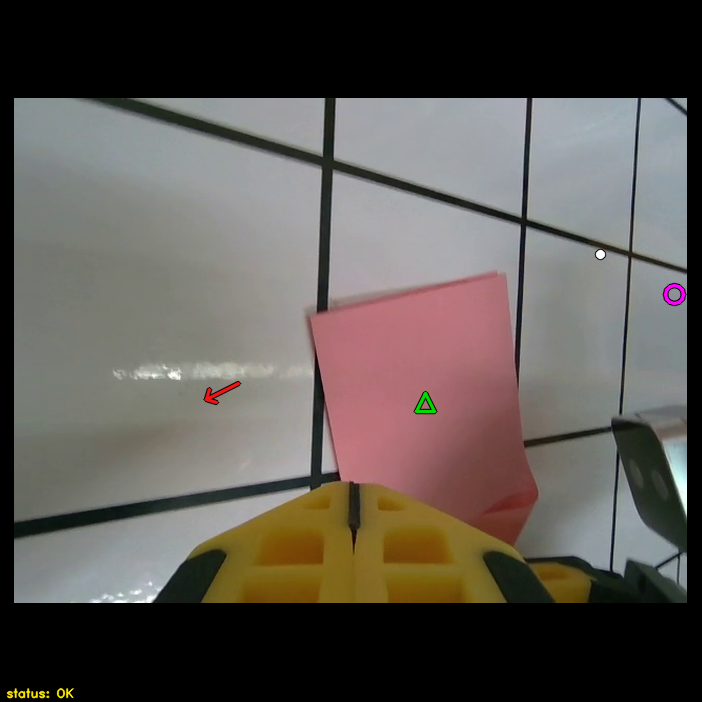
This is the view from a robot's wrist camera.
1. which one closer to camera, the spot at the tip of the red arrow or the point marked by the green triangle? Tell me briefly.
That would be the spot at the tip of the red arrow.
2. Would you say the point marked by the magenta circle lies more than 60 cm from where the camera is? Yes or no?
No
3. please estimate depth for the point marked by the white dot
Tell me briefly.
Roughly 21.9 cm.
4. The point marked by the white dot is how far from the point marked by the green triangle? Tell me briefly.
14.1 cm
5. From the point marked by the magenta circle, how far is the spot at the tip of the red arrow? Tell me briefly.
Just about 30.5 cm.
